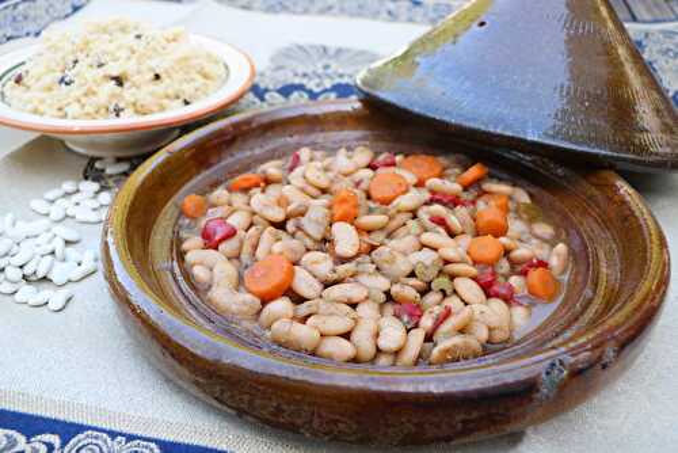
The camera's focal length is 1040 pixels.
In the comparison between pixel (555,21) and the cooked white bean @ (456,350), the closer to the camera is the cooked white bean @ (456,350).
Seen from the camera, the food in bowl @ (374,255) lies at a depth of 21.6 inches.
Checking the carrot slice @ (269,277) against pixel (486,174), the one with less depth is the carrot slice @ (269,277).
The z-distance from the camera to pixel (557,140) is 23.8 inches.
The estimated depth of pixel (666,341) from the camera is 22.1 inches.
